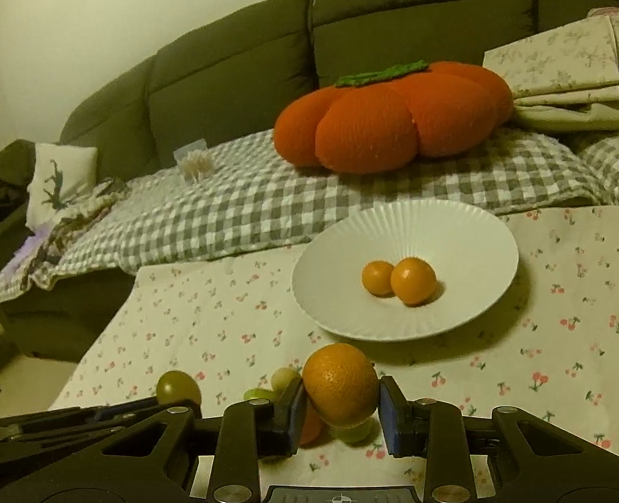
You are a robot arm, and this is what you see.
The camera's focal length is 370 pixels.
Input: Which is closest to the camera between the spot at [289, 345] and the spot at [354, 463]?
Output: the spot at [354, 463]
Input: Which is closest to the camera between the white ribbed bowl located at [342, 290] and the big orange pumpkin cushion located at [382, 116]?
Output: the white ribbed bowl
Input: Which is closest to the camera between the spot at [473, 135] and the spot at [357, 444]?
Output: the spot at [357, 444]
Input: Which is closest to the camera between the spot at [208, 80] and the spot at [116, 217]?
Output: the spot at [116, 217]
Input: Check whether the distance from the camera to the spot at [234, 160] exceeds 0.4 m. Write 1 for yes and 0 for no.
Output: 1
